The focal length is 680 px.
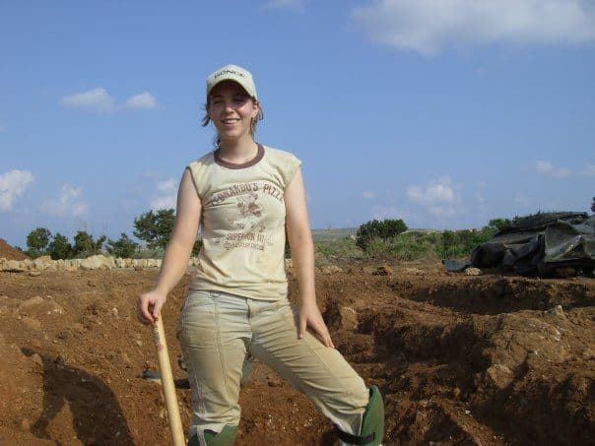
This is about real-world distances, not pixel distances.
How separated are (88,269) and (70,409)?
6236 mm

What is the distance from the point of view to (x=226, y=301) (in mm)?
2920

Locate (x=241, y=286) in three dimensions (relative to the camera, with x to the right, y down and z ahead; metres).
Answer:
(-0.24, 0.27, 2.93)

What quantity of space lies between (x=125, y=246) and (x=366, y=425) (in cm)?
1352

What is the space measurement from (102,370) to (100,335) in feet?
3.78

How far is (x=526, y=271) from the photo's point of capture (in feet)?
28.1

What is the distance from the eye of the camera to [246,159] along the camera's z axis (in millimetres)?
3059

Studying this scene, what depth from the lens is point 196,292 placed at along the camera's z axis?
9.75 ft

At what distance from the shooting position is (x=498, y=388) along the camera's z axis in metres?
4.01

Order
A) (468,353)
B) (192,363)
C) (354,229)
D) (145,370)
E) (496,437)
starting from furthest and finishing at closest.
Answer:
(354,229) > (145,370) > (468,353) > (496,437) > (192,363)

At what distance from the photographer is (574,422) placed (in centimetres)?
352

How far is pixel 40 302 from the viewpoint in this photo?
634 cm

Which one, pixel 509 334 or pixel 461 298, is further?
pixel 461 298

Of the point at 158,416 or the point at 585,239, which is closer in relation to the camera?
the point at 158,416

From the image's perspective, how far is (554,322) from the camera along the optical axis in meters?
4.55

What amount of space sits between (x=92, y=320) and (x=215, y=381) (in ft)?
12.7

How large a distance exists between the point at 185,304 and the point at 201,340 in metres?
0.19

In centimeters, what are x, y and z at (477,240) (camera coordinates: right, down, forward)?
(436, 43, 1659)

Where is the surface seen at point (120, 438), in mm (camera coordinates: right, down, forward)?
(-1126, 1374, 4363)

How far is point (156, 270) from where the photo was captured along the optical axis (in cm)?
1020

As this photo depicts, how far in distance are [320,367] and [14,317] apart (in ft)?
12.5

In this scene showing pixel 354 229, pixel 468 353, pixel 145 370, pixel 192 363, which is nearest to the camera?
pixel 192 363
